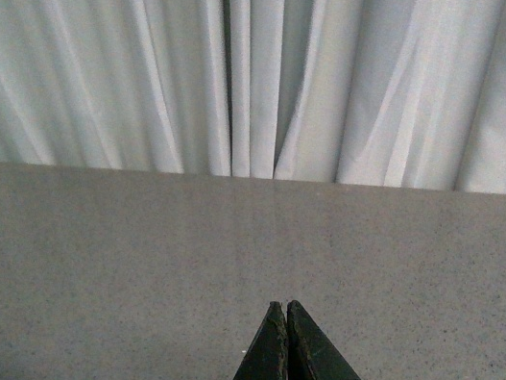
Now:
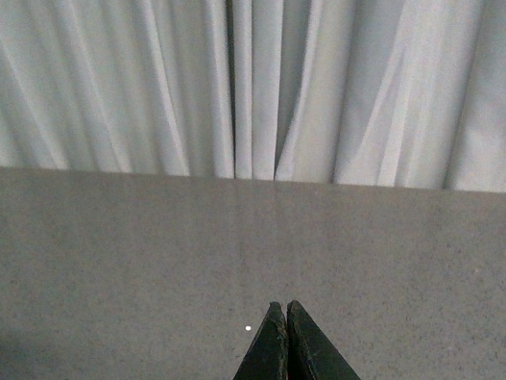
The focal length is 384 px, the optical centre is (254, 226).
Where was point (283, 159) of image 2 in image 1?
[283, 156]
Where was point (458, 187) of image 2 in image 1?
[470, 188]
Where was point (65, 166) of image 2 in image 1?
[51, 161]
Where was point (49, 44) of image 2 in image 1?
[30, 30]
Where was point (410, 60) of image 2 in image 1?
[423, 51]
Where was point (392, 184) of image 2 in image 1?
[399, 184]
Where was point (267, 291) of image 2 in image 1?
[265, 307]
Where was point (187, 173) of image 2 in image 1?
[181, 170]
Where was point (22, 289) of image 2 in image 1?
out of view
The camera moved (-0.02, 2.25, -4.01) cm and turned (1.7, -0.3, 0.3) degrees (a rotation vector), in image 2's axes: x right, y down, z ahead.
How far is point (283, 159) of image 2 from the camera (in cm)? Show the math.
In image 1: (283, 156)
Lens distortion: small
Without the rotation = (283, 156) rotated by (-1.7, 0.3, -0.3) degrees = (285, 168)
Shift in y = 168 - 159 = 9 px, too small to triangulate
Depth by eye: about 66.4 cm
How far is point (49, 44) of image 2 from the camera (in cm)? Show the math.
In image 1: (30, 30)
Lens distortion: small
Without the rotation = (30, 30) rotated by (-1.7, 0.3, -0.3) degrees = (35, 46)
Shift in x = 35 - 49 = -14 px
Pixels from centre = 35 - 254 = -219 px
Depth = (focal length * move right - pixels from centre * move ahead) / shift = (384 * (-0.02) - (-219) * (-4.01)) / (-14) = (-7.68 - 878.19) / (-14) = -885.87 / (-14) = 63.3 cm
